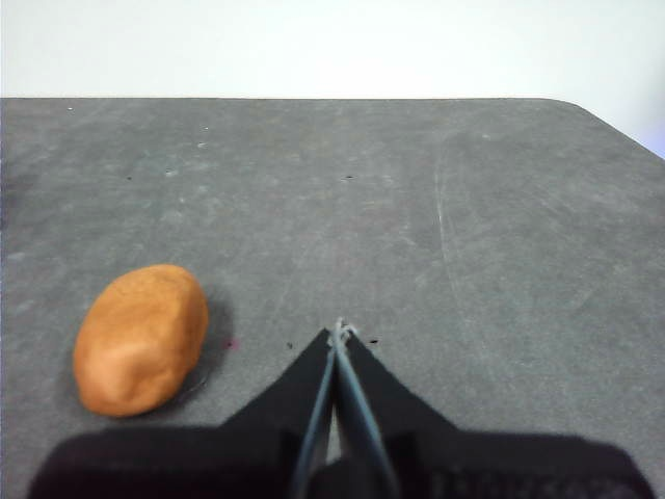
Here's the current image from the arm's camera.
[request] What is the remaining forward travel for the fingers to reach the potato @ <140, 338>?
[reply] 0.081 m
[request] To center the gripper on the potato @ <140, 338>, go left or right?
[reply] left
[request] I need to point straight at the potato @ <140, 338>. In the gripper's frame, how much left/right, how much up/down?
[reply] 0.096 m to the left / 0.050 m down
